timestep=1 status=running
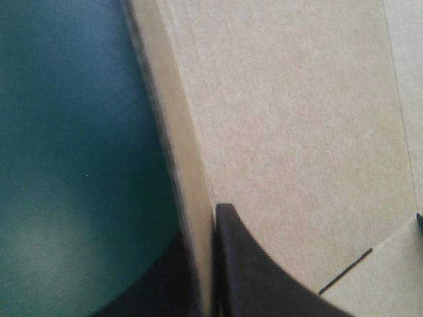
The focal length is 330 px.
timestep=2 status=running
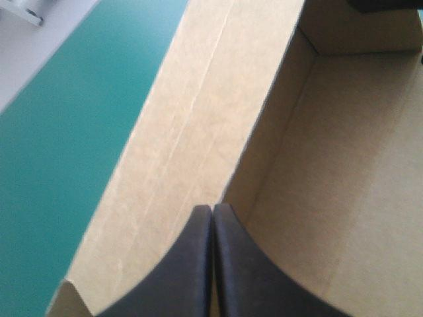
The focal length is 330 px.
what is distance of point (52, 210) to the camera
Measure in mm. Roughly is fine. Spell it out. Five hundred millimetres
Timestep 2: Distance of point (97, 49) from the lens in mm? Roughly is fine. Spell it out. Five hundred twenty-one millimetres
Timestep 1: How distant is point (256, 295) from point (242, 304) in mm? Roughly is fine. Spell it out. Five millimetres
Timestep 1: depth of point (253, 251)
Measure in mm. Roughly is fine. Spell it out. Eighty-four millimetres
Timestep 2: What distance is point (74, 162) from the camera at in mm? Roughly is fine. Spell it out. Four hundred ninety-eight millimetres
